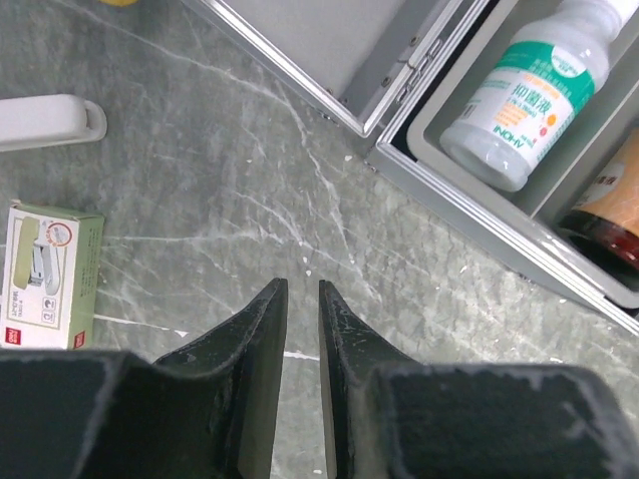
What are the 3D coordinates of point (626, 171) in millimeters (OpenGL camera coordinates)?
(143, 31, -181)

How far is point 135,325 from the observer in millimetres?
323

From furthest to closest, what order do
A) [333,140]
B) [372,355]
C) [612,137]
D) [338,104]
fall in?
1. [333,140]
2. [612,137]
3. [338,104]
4. [372,355]

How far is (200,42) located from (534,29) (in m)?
0.225

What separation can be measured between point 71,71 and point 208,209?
0.486 ft

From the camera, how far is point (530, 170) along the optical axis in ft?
0.588

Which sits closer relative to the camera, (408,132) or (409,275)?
(408,132)

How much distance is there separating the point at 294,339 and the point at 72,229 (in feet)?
0.603

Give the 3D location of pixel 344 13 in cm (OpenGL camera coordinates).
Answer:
(1.2, 11.1, -19.1)

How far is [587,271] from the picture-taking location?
0.604ft

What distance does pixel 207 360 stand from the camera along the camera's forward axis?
76 millimetres

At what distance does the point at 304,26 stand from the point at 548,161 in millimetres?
136

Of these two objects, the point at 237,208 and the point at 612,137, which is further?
the point at 237,208

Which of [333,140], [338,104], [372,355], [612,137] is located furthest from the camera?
[333,140]

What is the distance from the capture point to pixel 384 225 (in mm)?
302

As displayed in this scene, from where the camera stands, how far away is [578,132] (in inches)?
7.38

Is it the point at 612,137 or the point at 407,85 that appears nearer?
the point at 407,85

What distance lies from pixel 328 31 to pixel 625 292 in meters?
0.190

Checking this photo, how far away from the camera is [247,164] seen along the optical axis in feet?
0.988

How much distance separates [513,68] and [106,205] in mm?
294

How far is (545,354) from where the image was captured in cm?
30.9

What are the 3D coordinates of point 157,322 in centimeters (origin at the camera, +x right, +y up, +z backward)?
(-13.3, -6.8, -32.2)

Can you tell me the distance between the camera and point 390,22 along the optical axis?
19.7cm
